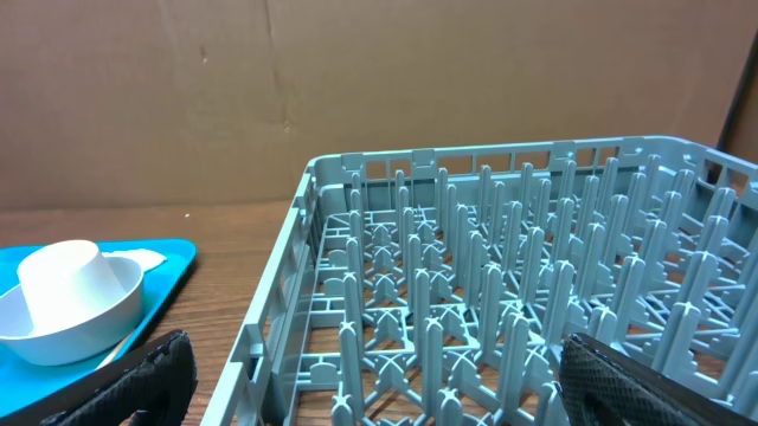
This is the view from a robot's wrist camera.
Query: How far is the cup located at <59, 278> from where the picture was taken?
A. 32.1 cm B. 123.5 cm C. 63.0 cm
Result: A.
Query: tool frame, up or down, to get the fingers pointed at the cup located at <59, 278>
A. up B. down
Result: B.
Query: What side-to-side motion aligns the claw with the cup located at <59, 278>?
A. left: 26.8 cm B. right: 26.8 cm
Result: A.
